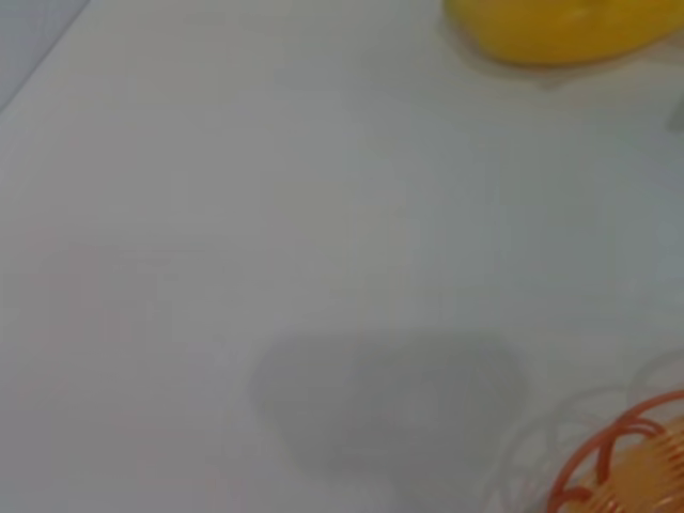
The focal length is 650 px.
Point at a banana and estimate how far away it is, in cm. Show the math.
Pixel: (544, 27)
Edge pixels: (467, 33), (672, 33)
Apparent span = 672 - 467 = 205 px
Actual span ≈ 10.6 cm
Distance = focal length × actual span / apparent span = 650 × 10.6 / 205 = 33.6 cm
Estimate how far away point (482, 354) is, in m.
0.268
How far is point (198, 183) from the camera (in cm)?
35.1
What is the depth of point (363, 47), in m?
0.391
